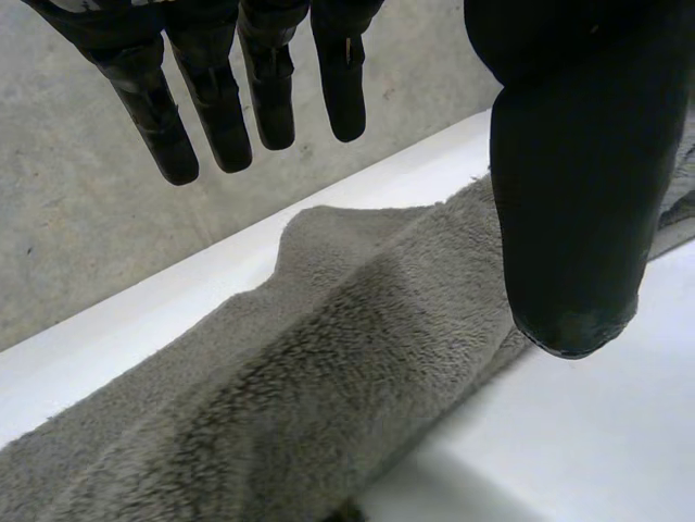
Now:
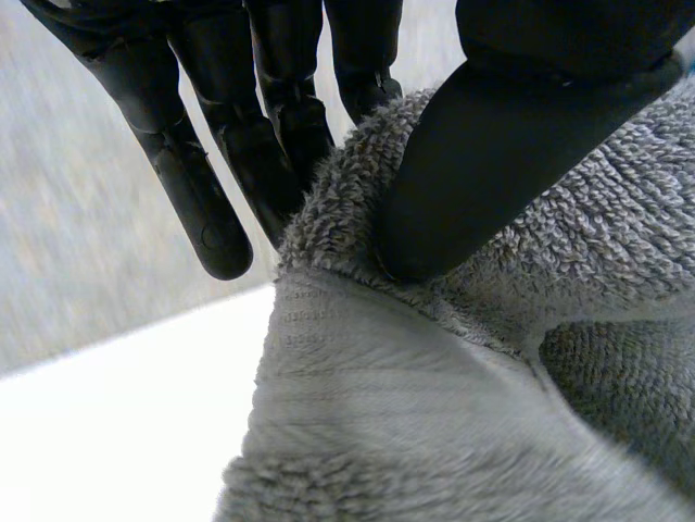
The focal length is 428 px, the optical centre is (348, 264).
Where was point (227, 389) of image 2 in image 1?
[142, 348]
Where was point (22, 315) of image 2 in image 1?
out of view
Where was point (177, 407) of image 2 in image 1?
[85, 377]
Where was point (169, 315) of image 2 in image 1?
[93, 299]
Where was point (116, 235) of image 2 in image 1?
[5, 216]
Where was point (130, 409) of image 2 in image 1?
[34, 392]
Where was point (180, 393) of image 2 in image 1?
[92, 364]
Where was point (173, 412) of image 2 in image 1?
[80, 383]
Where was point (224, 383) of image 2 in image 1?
[140, 343]
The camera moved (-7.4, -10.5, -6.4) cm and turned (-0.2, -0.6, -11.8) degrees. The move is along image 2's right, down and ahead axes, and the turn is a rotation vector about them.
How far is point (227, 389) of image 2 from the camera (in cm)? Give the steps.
In image 1: (142, 348)
Lens distortion: small
Corrected for the turn = (142, 348) rotated by (0.2, 0.6, 11.8) degrees = (135, 303)
Shift in x = 135 − 227 = -92 px
Pixels from centre = 135 − 348 = -213 px
Depth = (focal length × move right − pixels from centre × move ahead) ÷ shift = (428 × (-7.4) − (-213) × (-6.4)) ÷ (-92) = (-3167.2 − 1363.2) ÷ (-92) = -4530.4 ÷ (-92) = 49.2 cm
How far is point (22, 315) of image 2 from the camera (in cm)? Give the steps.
In image 1: out of view, so can't triangulate
Estimated depth ≈ 55.7 cm
